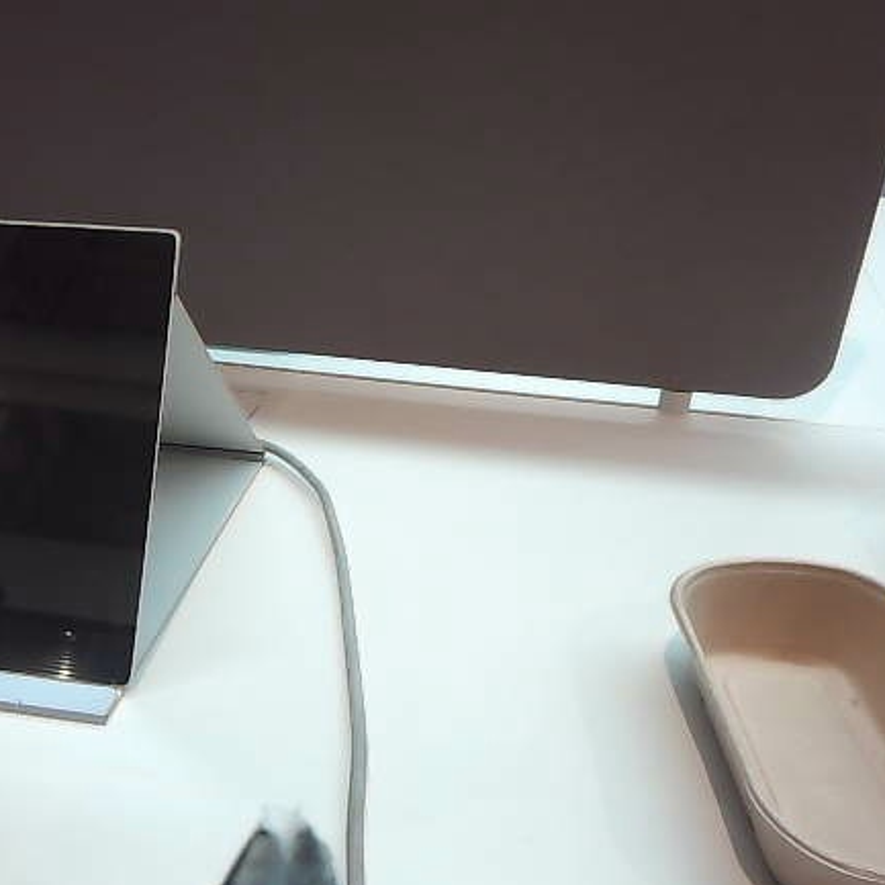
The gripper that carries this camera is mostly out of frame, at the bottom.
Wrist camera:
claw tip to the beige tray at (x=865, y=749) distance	41.2 cm
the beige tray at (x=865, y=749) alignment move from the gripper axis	23.1 cm right, then 24.1 cm down
